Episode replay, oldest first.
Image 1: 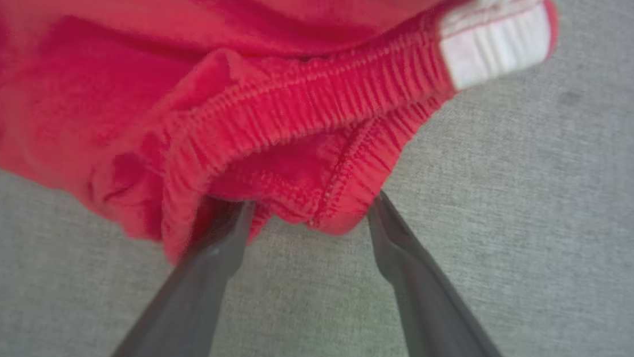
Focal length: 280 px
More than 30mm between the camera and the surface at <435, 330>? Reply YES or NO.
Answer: YES
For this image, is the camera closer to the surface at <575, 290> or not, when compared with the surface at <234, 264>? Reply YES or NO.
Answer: NO
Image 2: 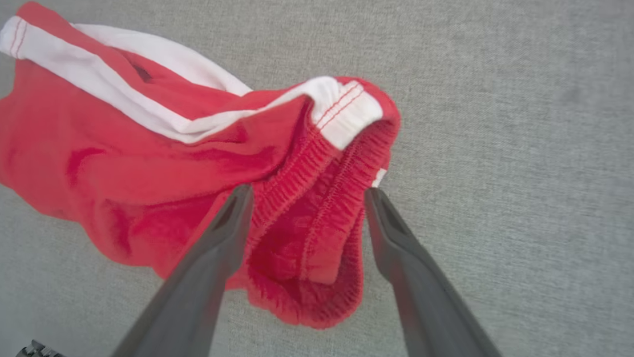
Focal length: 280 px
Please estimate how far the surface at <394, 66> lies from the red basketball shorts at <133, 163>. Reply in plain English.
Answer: Close to 161mm.
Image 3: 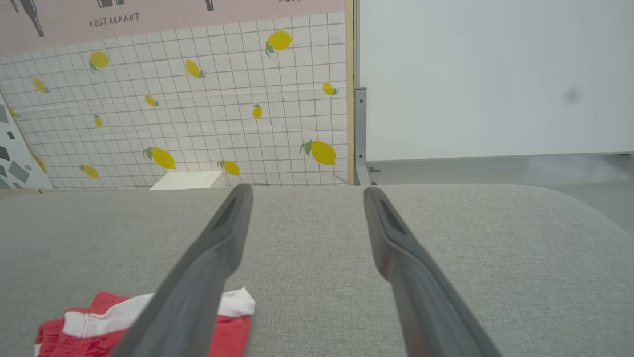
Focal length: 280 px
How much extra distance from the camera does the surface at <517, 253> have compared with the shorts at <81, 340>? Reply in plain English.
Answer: Something like 114mm.
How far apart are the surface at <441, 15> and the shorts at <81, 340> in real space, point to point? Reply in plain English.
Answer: Around 1059mm, point to point.
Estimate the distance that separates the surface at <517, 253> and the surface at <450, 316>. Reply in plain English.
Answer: That's roughly 305mm.
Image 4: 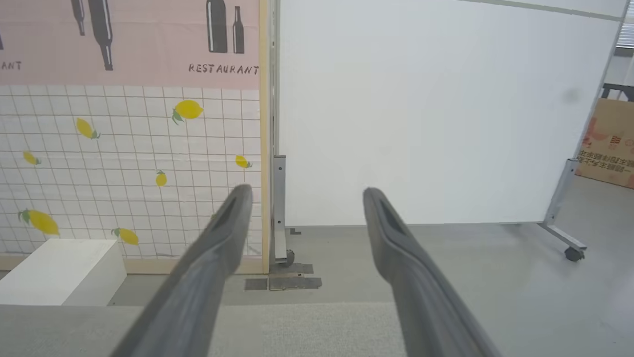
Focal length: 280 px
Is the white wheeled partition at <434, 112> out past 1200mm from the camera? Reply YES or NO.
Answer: NO
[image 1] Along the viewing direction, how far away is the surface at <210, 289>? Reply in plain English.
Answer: Close to 69mm.
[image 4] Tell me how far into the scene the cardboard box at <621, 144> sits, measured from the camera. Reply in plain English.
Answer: Somewhere near 1674mm.
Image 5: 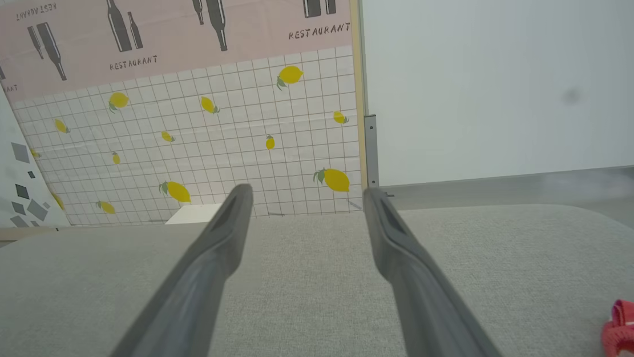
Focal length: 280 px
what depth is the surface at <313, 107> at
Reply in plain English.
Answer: 845mm from the camera.
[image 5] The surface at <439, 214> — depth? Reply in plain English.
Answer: 426mm.
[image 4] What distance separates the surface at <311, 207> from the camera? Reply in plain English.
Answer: It's roughly 1047mm from the lens.
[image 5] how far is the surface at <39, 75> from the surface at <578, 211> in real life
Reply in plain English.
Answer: Around 1436mm, point to point.
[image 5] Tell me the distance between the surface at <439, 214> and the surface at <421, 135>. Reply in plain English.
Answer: That's roughly 662mm.
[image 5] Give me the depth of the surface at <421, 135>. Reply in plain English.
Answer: The surface at <421, 135> sits about 1024mm away.
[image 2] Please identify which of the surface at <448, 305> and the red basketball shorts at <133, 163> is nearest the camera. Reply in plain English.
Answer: It's the surface at <448, 305>.
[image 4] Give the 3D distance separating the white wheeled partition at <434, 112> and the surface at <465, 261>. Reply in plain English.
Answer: About 554mm, straight-line.
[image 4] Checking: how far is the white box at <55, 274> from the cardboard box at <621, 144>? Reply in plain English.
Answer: It's about 2675mm.
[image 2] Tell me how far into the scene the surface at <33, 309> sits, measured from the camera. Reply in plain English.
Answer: Its depth is about 203mm.
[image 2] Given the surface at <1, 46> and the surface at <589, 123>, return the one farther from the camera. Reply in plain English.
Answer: The surface at <1, 46> is further away.
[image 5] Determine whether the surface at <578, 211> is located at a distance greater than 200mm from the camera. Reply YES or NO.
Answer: YES
